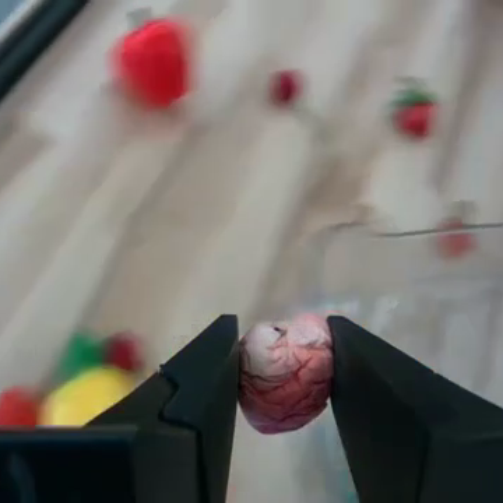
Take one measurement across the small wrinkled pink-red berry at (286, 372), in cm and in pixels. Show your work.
Real span ≈ 2.3 cm
Edges: (286, 320), (286, 431)
Span in the image = 431 - 320 = 111 px
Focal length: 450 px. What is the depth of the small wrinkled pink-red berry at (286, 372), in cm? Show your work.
Depth = focal length × real span / span in the image = 450 × 2.3 / 111 = 9.3 cm
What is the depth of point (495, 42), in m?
0.447
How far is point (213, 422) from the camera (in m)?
0.067
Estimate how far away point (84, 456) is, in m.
0.035
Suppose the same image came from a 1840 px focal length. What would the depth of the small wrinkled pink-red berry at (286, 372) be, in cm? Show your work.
Depth = focal length × real span / span in the image = 1840 × 2.3 / 111 = 38.1 cm
